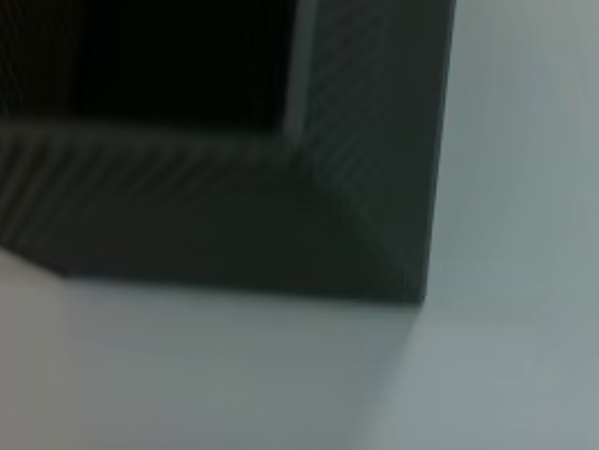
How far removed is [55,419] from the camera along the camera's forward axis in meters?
0.259

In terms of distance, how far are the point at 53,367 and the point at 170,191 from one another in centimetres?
10.0

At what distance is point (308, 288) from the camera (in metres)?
0.239

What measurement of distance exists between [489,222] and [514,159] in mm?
13

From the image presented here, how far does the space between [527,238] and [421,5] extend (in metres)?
0.050

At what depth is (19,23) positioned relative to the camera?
24.1 centimetres

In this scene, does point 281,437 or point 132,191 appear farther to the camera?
point 281,437

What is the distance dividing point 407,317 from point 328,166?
0.296 feet

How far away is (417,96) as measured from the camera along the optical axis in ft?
0.730

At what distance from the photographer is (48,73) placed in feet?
0.838

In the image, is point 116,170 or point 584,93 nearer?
point 116,170

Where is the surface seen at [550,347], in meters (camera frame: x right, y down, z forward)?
(0.044, 0.022, 0.241)

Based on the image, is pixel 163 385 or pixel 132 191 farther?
pixel 163 385

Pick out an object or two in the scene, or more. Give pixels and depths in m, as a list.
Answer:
- pen holder [123,21]: 0.271 m

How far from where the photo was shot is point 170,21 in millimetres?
269

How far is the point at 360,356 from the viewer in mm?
249

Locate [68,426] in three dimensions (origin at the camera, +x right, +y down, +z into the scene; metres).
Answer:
(-0.043, 0.037, 0.258)

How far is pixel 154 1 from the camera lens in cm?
27.1
